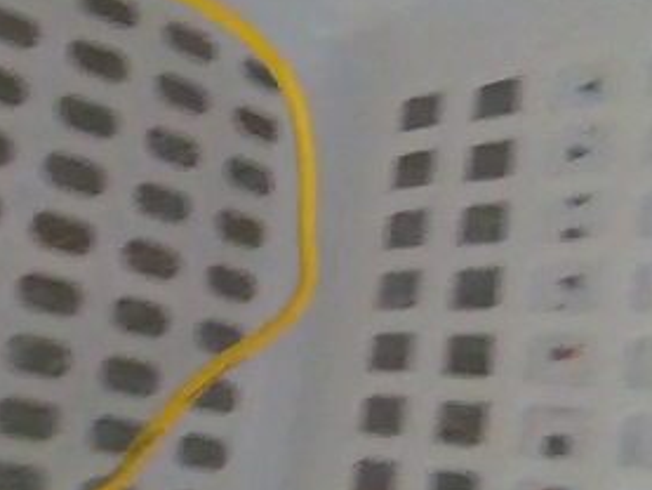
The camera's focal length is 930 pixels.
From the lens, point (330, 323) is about 16.0 centimeters away.
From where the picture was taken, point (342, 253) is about 16.3 centimeters away.
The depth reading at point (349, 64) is 16.9 centimeters.
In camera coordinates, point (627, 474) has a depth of 12.7 centimeters.
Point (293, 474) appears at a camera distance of 15.5 centimeters.
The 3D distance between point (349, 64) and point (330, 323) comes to 4.6 centimeters.
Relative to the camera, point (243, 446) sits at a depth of 15.3 centimeters.
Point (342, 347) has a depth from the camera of 15.8 centimeters.
